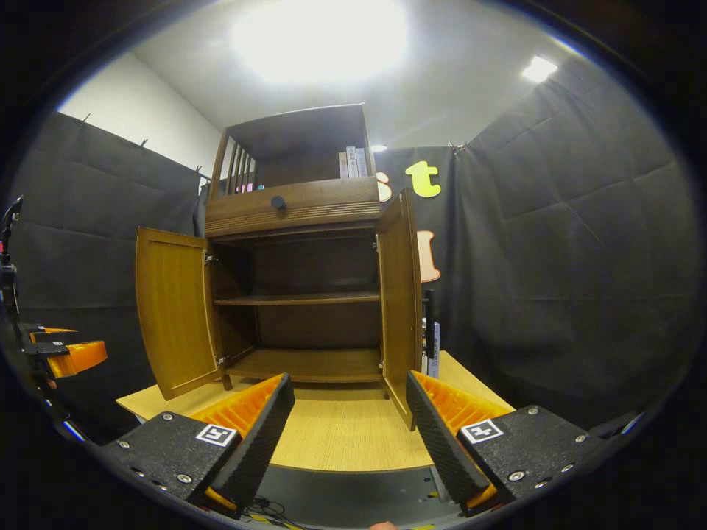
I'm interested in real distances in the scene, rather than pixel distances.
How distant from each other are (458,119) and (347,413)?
2.247 metres

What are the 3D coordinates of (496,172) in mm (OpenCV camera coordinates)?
(687, -506, 907)

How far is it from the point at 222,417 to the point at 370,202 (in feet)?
2.118

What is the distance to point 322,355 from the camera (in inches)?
34.70

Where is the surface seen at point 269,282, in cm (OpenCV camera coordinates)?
(-36.8, 8.5, 98.7)

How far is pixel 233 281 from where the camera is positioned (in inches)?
31.61

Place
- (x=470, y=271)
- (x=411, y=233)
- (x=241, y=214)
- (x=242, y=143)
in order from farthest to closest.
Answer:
(x=470, y=271), (x=242, y=143), (x=241, y=214), (x=411, y=233)

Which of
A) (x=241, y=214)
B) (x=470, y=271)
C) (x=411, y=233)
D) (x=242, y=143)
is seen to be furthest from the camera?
(x=470, y=271)

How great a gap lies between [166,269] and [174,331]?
7.63 inches

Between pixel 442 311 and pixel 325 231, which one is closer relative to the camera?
pixel 325 231

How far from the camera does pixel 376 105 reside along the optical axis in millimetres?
1708

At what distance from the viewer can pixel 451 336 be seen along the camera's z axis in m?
1.206

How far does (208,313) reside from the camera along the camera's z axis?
62.9 cm

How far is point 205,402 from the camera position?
53.4 centimetres

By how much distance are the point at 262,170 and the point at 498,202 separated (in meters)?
1.138

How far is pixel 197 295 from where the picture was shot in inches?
23.52

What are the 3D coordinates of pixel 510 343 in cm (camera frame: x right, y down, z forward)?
(62.3, 34.5, 73.8)

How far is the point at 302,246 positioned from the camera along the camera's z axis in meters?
1.001

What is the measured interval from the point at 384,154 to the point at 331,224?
1.104m

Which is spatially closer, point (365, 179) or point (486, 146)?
point (365, 179)

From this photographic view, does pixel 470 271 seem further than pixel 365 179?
Yes

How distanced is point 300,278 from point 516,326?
0.920 m

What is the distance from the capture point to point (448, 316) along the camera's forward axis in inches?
48.50
